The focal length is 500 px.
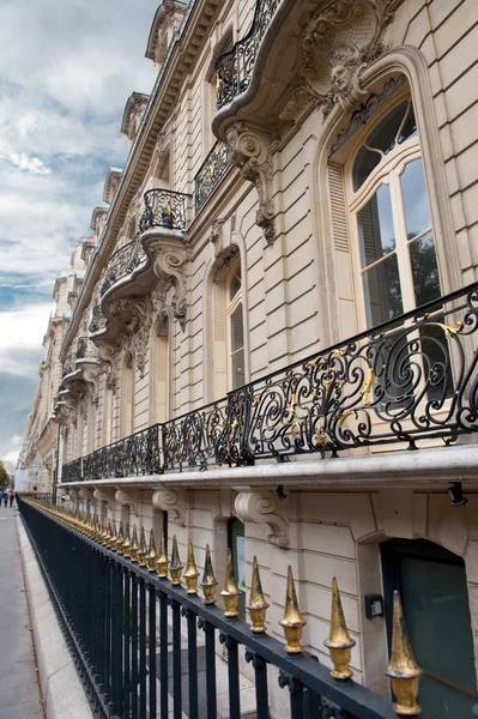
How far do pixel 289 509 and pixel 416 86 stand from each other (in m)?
5.09

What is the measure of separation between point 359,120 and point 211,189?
4.79m

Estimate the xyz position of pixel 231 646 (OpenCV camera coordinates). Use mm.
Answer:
(-24, 943, 1657)

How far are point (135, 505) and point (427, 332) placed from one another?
10.7 meters

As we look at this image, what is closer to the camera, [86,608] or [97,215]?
[86,608]

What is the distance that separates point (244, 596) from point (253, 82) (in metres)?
7.80

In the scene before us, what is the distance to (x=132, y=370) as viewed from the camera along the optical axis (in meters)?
18.5

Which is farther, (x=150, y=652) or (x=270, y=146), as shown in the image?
(x=270, y=146)

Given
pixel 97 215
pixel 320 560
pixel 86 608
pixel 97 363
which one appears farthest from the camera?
pixel 97 215

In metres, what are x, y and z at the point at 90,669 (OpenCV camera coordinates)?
(-1.06, 2.21, 3.60)

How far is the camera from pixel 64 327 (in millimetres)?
51688

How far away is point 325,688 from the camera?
1.23 m

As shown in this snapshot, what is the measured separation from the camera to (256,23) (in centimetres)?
768

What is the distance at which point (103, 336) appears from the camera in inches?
727

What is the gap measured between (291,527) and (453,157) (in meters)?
4.59

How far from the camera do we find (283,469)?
5.21m

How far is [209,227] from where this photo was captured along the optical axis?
36.1 feet

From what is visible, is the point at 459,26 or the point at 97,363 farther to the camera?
the point at 97,363

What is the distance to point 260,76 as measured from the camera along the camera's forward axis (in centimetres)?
732

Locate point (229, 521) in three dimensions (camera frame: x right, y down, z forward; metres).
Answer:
(-0.17, 2.94, 9.14)

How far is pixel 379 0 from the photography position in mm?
5863

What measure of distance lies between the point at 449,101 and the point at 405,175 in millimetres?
985

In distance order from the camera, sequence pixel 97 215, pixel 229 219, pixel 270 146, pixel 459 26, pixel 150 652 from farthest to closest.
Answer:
pixel 97 215, pixel 229 219, pixel 270 146, pixel 459 26, pixel 150 652
